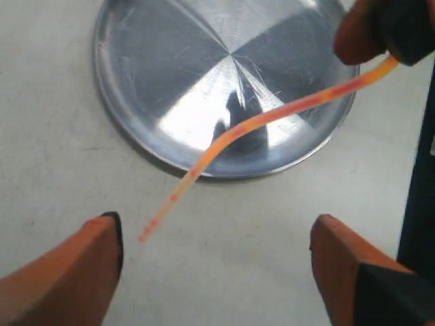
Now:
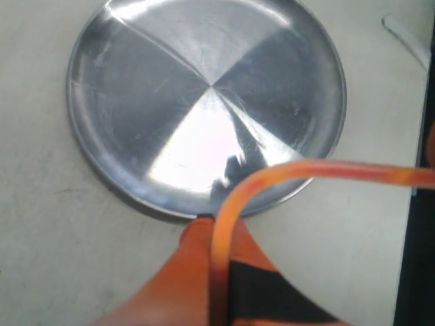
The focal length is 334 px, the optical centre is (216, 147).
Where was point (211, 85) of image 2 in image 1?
[230, 54]
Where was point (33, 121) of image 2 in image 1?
[60, 82]
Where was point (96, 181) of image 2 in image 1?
[121, 141]
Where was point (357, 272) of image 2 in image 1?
[360, 232]
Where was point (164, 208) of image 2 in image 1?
[186, 167]
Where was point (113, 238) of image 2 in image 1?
[138, 193]
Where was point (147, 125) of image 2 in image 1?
[169, 89]
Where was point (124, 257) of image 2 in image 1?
[147, 210]
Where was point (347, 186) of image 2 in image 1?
[355, 154]
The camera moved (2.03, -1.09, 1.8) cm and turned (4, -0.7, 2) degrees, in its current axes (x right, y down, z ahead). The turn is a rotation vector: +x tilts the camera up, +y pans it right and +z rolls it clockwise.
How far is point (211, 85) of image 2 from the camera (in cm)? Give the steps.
In image 1: (230, 54)
Lens distortion: small
Corrected for the turn = (230, 54) rotated by (-4, 0.7, -2) degrees = (231, 78)
Shift in x = 231 - 211 = 20 px
Pixels from centre = 231 - 216 = 15 px
Depth = (focal length · move right - pixels from centre · move ahead) / shift = (334 · 2.03 - 15 · 1.8) / 20 = (678.02 - 27) / 20 = 651.02 / 20 = 32.6 cm
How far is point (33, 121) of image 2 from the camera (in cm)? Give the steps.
In image 1: (60, 82)
Lens distortion: small
Corrected for the turn = (60, 82) rotated by (-4, 0.7, -2) degrees = (65, 112)
Shift in x = 65 - 33 = 32 px
Pixels from centre = 65 - 216 = -151 px
Depth = (focal length · move right - pixels from centre · move ahead) / shift = (334 · 2.03 - (-151) · 1.8) / 32 = (678.02 - (-271.8)) / 32 = 949.82 / 32 = 29.7 cm
